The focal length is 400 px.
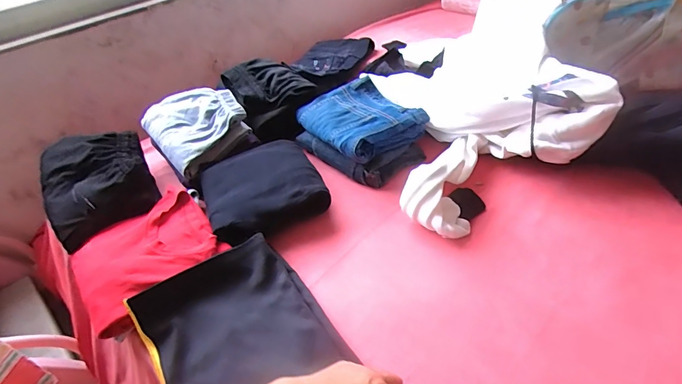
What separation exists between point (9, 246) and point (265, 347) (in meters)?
0.95

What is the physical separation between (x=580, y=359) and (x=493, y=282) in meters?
0.14

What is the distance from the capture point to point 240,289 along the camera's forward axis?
24.87 inches

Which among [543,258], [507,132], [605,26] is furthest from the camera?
[605,26]

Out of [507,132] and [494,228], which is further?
[507,132]

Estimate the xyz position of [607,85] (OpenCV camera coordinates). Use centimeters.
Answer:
(44.8, -17.8, 66.6)

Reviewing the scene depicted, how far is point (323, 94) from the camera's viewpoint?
3.003 feet

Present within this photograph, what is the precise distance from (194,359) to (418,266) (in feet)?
1.18

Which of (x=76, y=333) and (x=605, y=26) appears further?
(x=605, y=26)

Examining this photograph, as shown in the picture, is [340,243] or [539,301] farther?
[340,243]

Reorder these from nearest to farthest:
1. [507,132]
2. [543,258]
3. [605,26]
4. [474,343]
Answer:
[474,343]
[543,258]
[507,132]
[605,26]

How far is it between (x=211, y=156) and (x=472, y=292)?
55.4cm

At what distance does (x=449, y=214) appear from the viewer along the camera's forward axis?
2.241 feet

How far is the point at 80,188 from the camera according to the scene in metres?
0.74

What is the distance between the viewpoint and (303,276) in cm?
64.9

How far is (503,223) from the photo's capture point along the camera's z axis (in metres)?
0.69

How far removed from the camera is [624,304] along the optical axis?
0.55 meters

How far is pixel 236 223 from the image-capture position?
2.241ft

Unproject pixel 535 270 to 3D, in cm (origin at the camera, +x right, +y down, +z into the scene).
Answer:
(29.3, 11.8, 59.5)

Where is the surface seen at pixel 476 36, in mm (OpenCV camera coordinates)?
(357, -407, 1040)

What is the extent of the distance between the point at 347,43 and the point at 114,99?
28.31 inches

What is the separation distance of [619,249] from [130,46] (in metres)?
1.19

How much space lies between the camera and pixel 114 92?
1.15 meters
